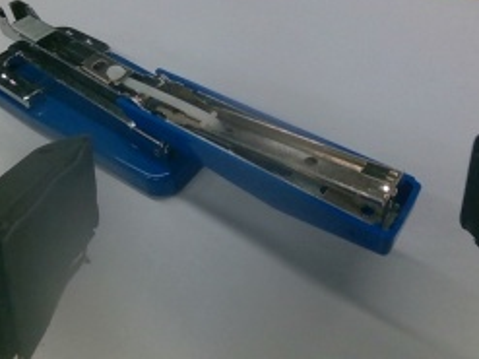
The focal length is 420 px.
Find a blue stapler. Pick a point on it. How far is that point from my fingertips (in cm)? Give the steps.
Where the fingertips would meet: at (273, 150), depth ≈ 11.2 cm
Blue stapler: at (167, 129), depth ≈ 15.7 cm
Ahead = object depth - fingertip depth = 15.7 - 11.2 = 4.5 cm
Right of the fingertips ≈ -3.6 cm
Down from the fingertips ≈ -0.5 cm
Distance = sqrt(ahead^2 + right^2 + down^2) = sqrt(4.5^2 + (-3.6)^2 + (-0.5)^2) = 5.8 cm
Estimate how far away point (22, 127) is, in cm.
20.6
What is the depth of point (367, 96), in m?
0.207
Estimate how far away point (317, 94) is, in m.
0.211
